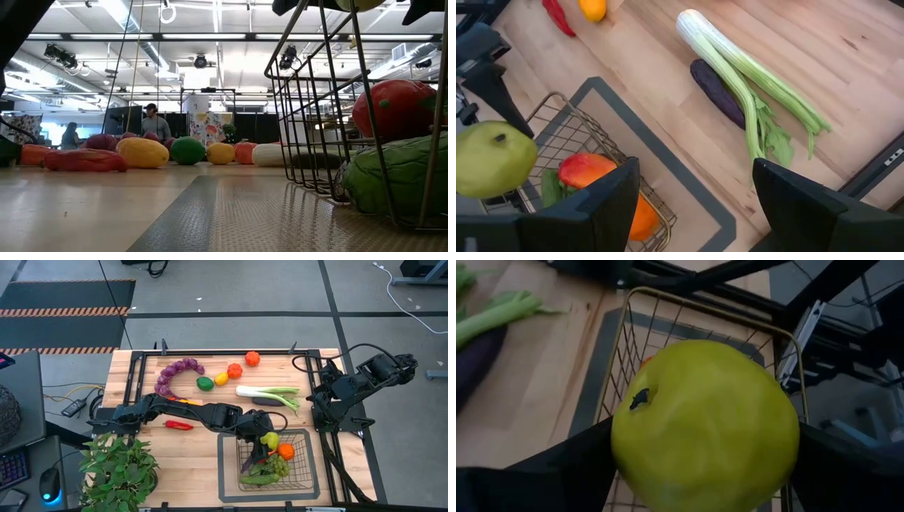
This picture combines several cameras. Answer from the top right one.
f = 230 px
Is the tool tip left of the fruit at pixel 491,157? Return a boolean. false
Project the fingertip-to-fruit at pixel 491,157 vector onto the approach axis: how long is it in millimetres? 88
